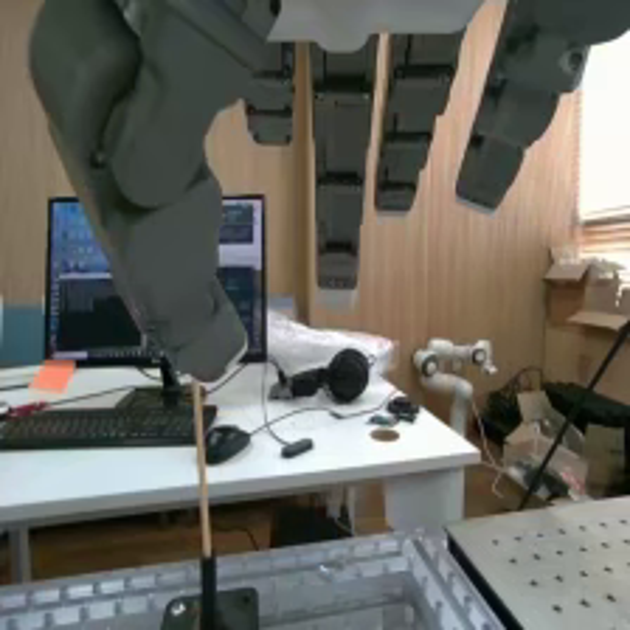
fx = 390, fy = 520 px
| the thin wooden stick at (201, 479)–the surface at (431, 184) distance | 2.7 m. |
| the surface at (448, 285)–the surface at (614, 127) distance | 1.4 m. |
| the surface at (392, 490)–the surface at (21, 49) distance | 2.9 m. |
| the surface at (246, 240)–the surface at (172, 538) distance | 1.4 m. |
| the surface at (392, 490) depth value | 0.7 m. |
